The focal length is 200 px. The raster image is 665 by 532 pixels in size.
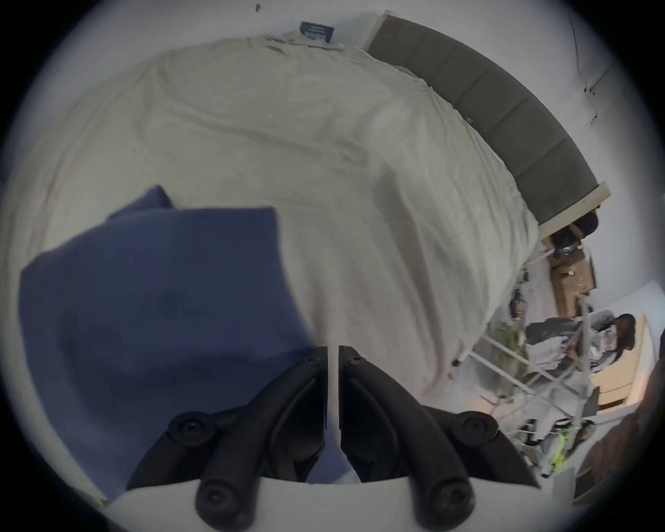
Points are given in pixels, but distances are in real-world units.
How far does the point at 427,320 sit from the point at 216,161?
0.759ft

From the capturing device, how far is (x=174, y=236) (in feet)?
0.371

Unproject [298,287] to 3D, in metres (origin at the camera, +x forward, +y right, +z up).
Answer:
(0.128, -0.022, -0.014)

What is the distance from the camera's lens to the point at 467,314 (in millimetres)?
187

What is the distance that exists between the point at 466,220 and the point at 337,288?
0.234 meters

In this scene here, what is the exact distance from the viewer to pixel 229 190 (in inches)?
5.22

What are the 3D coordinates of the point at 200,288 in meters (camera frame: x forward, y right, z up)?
(0.120, -0.094, -0.016)

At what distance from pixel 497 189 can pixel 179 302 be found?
592mm

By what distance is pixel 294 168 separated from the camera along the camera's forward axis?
0.522 feet

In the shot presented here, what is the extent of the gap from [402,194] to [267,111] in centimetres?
18.5

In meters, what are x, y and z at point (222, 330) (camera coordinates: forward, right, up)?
(0.121, -0.078, -0.045)

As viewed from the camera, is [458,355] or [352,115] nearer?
[458,355]

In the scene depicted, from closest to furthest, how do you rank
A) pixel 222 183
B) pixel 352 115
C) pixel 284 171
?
1. pixel 222 183
2. pixel 284 171
3. pixel 352 115

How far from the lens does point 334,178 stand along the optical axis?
0.169 metres

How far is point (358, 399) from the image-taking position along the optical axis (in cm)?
7.0

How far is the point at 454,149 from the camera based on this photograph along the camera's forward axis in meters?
0.315

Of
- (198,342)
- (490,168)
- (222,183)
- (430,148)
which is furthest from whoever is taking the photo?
(490,168)

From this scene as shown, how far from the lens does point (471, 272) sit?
0.210 meters

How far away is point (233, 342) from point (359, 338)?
0.294ft

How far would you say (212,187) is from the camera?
0.129 metres

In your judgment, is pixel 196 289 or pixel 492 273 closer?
pixel 196 289

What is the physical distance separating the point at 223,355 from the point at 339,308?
0.297 ft

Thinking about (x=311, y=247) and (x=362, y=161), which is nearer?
(x=311, y=247)
